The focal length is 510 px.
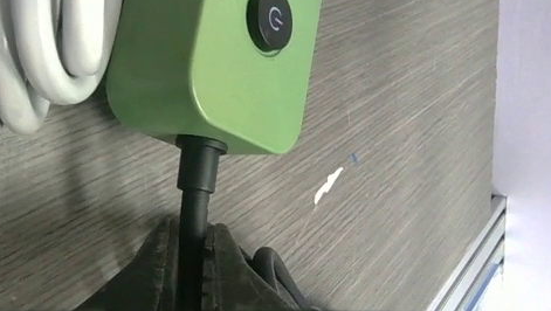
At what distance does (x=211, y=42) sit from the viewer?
10.8 cm

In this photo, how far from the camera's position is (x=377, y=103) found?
0.938 ft

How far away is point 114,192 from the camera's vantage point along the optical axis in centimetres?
14.8

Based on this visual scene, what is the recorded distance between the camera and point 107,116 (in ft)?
0.468

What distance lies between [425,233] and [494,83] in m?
0.168

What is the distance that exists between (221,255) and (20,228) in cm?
5.6

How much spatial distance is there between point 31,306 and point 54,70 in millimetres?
73

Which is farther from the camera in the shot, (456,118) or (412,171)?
(456,118)

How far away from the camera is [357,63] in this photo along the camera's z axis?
263 millimetres

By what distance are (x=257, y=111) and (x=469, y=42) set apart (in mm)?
317

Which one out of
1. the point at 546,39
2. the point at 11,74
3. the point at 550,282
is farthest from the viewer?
the point at 550,282

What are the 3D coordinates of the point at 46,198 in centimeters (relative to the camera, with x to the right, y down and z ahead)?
(-6.2, 1.1, 12.9)

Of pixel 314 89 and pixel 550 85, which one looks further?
pixel 550 85

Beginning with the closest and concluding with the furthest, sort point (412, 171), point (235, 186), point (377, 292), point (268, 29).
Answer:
1. point (268, 29)
2. point (235, 186)
3. point (377, 292)
4. point (412, 171)

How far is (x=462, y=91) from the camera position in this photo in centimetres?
39.9

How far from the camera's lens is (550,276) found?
0.545 metres

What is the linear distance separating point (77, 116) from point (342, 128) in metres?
0.150

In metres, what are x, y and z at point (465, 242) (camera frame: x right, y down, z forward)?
(0.157, 0.074, 0.452)

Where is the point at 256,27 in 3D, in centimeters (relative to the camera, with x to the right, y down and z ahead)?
(-0.5, -2.9, 11.7)

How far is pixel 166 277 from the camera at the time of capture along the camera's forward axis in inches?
3.82

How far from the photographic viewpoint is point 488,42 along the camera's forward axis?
43.5cm

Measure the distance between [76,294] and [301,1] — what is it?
0.339 ft
